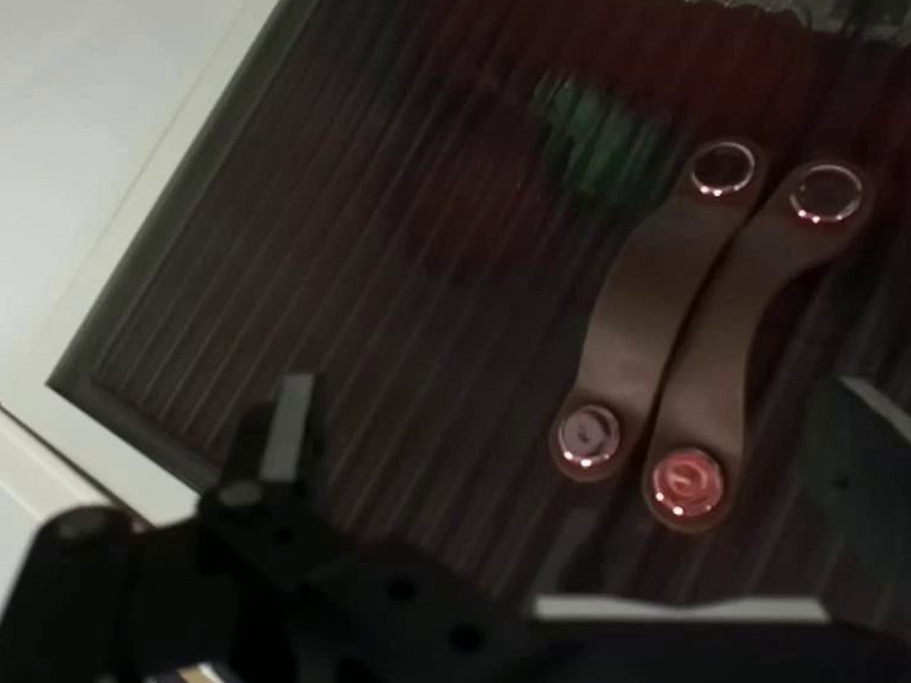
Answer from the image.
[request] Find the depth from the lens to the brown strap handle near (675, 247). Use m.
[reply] The brown strap handle near (675, 247) sits about 0.210m away.
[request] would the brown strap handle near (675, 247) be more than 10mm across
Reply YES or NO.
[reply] YES
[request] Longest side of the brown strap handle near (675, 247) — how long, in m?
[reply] It's about 0.095m long.
